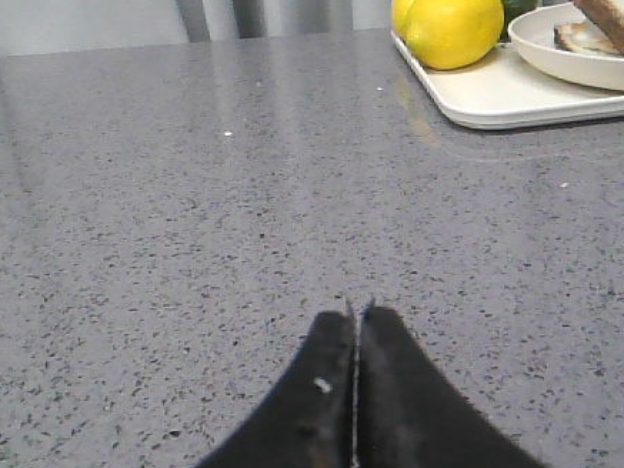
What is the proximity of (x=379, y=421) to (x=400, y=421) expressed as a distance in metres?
0.01

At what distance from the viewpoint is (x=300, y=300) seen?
0.884 feet

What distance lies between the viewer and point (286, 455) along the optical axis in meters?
0.07

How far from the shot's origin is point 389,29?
2.153 feet

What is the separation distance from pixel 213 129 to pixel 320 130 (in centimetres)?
7.1

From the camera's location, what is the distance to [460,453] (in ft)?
0.24

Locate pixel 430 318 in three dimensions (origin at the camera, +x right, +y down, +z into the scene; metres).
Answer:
(0.042, 0.030, 0.248)

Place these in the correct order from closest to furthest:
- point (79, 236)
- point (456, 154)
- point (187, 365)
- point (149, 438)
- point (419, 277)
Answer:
point (149, 438), point (187, 365), point (419, 277), point (79, 236), point (456, 154)

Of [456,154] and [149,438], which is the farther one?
[456,154]

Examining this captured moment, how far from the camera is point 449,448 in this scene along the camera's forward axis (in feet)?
0.24

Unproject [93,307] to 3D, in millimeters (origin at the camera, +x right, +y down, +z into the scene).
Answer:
(-85, 28, 282)

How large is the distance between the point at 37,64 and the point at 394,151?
41.1cm

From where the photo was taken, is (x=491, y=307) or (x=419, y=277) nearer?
(x=491, y=307)

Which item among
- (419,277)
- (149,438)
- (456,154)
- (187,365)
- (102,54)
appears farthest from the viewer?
(102,54)

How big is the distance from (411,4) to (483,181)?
0.23 meters

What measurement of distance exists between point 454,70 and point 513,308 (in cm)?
30.7

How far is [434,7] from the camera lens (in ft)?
1.60

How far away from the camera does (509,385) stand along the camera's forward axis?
8.50 inches

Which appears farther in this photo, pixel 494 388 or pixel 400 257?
pixel 400 257

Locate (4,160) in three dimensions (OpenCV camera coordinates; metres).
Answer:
(-0.186, -0.045, 0.438)

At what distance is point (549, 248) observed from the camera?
27.8cm

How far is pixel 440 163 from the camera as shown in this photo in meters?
0.36

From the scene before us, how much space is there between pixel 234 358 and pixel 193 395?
0.066ft
